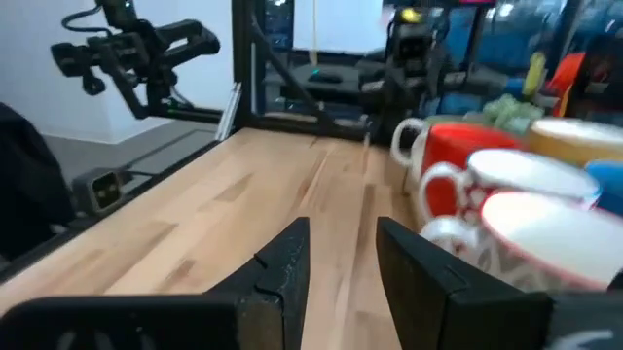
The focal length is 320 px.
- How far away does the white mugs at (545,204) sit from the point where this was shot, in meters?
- Around 0.185 meters
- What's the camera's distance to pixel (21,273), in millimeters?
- Around 301 millimeters
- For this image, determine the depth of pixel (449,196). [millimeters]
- Around 265 millimeters
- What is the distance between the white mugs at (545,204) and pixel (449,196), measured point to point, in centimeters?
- Around 8.3 centimeters
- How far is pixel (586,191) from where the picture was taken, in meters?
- Around 0.205 meters
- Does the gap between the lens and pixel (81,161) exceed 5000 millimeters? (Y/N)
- N
